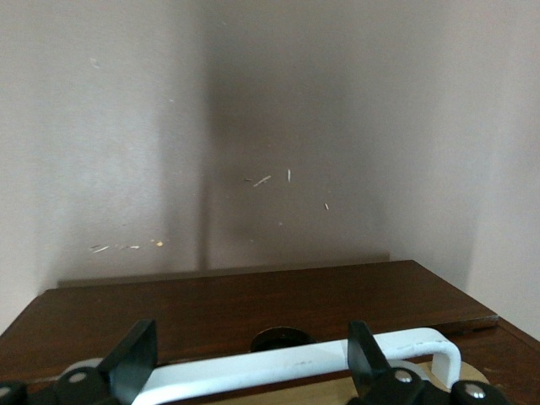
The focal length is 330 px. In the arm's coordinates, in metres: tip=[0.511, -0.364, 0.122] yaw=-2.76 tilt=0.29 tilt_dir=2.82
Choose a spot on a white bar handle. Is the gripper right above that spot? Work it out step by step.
White bar handle: pixel (287, 368)
Where the gripper would land: (252, 329)
Error right in the image ~ 0.011 m
Error up in the image ~ -0.002 m
Image right, in the arm's axes = (cos(yaw), sin(yaw)) = (cos(-2.76), sin(-2.76)) = (-0.928, -0.372)
Image up, in the arm's axes = (-sin(yaw), cos(yaw)) = (0.372, -0.928)
Move = error right * image right + error up * image up = 0.011 * (-0.928, -0.372) + (-0.002) * (0.372, -0.928) = (-0.011, -0.002) m
Target = tip + move = (0.511, -0.364) + (-0.011, -0.002) = (0.500, -0.366) m
Distance to move = sqrt((-0.011)**2 + (-0.002)**2) = 0.011 m
Lined up (within 0.02 m)? 0.011 < 0.02, so yes
